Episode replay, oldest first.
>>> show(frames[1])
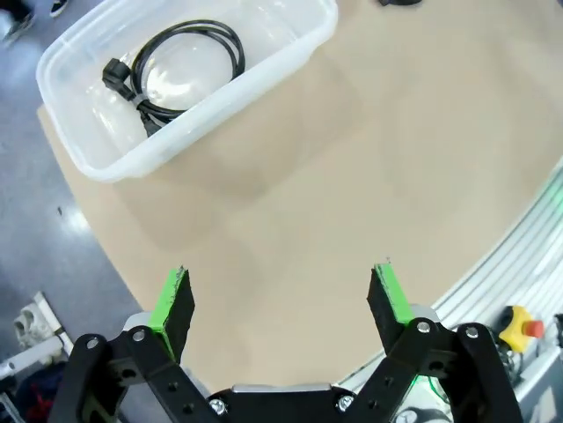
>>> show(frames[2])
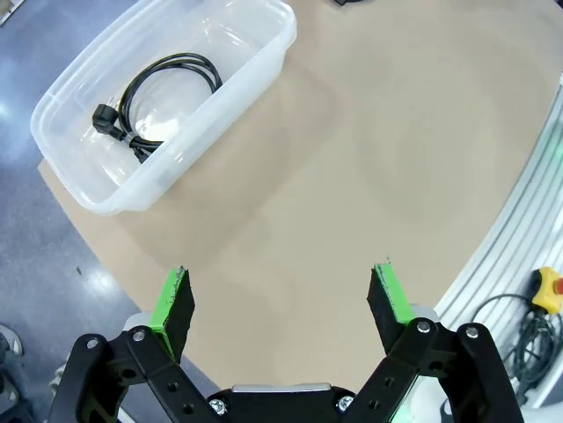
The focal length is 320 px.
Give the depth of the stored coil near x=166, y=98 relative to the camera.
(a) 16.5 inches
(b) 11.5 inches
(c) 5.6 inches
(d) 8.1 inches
(a)
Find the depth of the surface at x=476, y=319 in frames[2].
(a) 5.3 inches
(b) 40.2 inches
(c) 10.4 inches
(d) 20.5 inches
(d)
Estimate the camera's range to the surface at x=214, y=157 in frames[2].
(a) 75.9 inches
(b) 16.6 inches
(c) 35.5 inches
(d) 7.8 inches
(b)
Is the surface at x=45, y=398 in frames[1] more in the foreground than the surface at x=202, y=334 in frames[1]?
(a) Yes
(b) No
(b)
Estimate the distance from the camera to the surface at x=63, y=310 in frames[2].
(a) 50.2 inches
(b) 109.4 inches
(a)
